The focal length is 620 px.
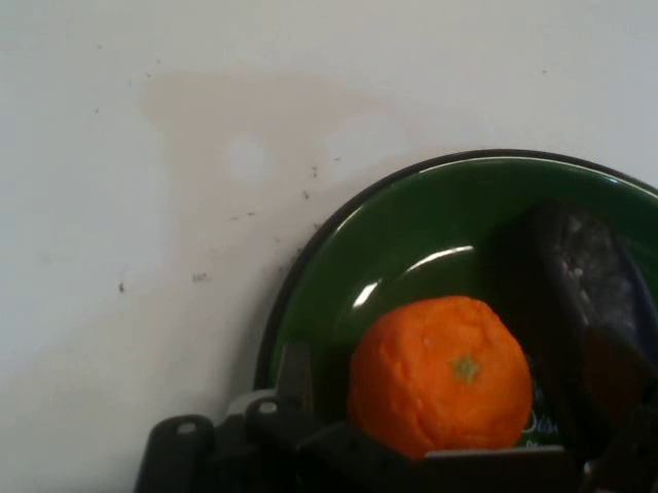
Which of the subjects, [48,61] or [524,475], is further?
[48,61]

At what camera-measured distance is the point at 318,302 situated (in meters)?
0.242

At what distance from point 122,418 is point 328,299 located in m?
0.087

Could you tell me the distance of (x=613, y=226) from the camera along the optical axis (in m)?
0.276

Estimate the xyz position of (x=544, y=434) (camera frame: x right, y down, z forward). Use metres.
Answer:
(0.084, 0.074, 0.245)

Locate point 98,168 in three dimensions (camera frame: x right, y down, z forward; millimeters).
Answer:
(-99, -33, 269)

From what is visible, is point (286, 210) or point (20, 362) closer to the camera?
point (20, 362)

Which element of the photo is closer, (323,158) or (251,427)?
(251,427)

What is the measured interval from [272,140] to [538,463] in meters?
0.214

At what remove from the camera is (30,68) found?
287 mm

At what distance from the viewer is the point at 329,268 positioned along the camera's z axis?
0.804ft

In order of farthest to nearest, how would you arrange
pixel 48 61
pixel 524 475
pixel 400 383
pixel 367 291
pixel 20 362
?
1. pixel 48 61
2. pixel 367 291
3. pixel 20 362
4. pixel 400 383
5. pixel 524 475

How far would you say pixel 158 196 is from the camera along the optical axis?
0.268 m

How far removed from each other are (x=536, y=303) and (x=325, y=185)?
0.104 meters

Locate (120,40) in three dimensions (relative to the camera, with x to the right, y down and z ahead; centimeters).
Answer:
(-10.1, -9.9, 30.2)

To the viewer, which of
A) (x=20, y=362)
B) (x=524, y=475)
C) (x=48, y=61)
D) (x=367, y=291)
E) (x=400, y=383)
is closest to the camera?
(x=524, y=475)

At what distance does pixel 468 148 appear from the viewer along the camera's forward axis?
307 mm

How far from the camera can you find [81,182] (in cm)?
26.5

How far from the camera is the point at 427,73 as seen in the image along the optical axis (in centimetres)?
32.4

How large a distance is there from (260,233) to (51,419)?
106 millimetres

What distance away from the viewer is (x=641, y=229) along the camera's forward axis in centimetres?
27.5

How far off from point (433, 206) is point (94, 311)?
0.474ft

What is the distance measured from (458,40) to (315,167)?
119 mm
